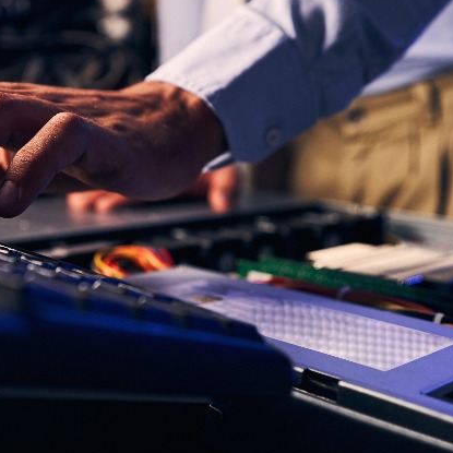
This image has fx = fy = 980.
For this image, determine the depth of the bundle of wire at [131, 260]. Give it in inches. Return JSON.
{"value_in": 34.9}
Compute the depth of pixel [161, 144] in camera coordinates. Give it in inches. Return JSON.
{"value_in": 33.6}
Tell me the distance between the bundle of wire at [131, 260] and pixel [161, 144]. Give it in inches. Return JSON.
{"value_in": 4.5}
What's the depth to pixel [33, 344]? Give it in inches. Return JSON.
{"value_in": 18.6}
What's the distance from my viewpoint to pixel [214, 110]? Give it in inches. Return JSON.
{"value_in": 36.0}
Along the viewing direction, how far away is pixel [287, 34]? Give it in inches. Return JSON.
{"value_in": 37.6}
How far does pixel [214, 110] sit from pixel [33, 344]? Give it in inches. Return JSON.
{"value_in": 18.9}
